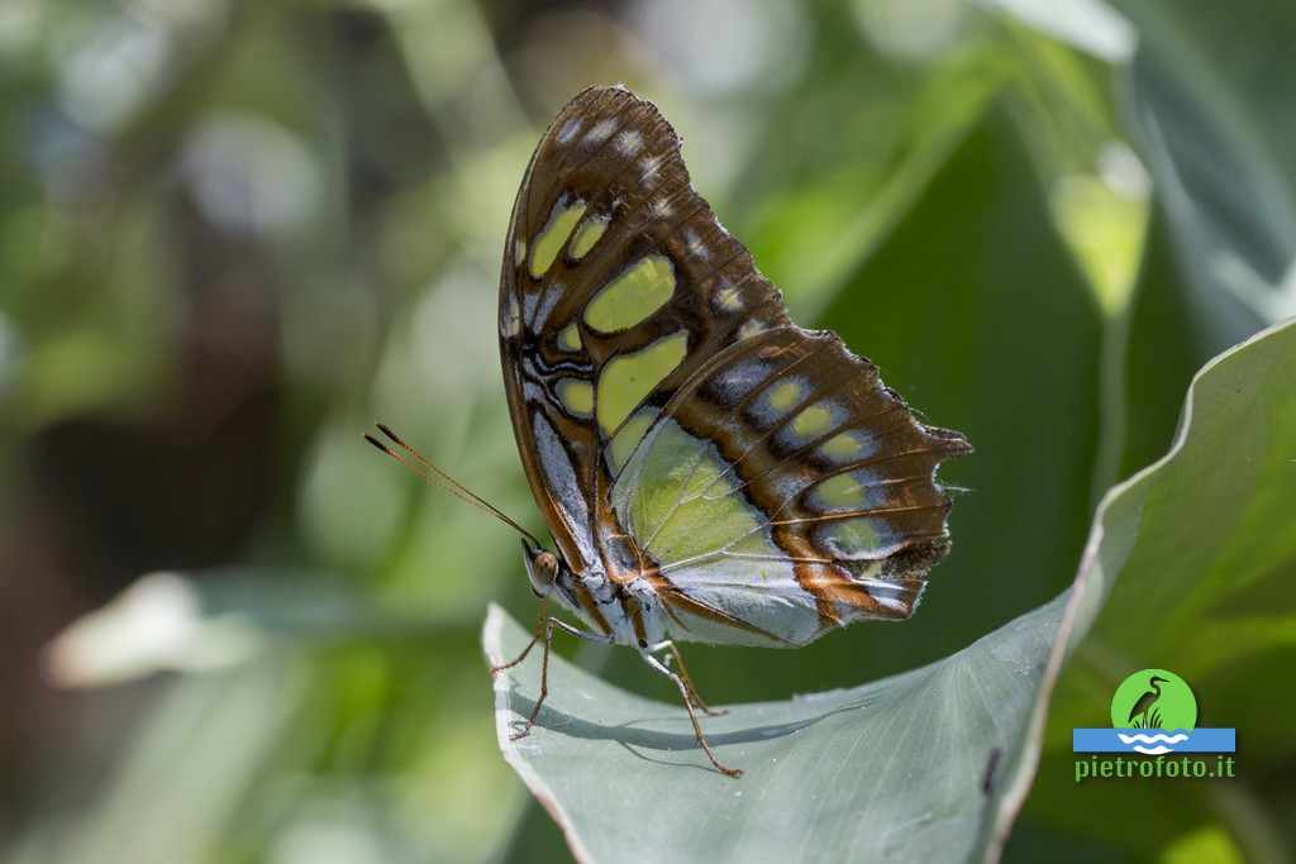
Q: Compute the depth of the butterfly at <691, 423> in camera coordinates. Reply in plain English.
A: It's roughly 20.4 centimeters from the lens.
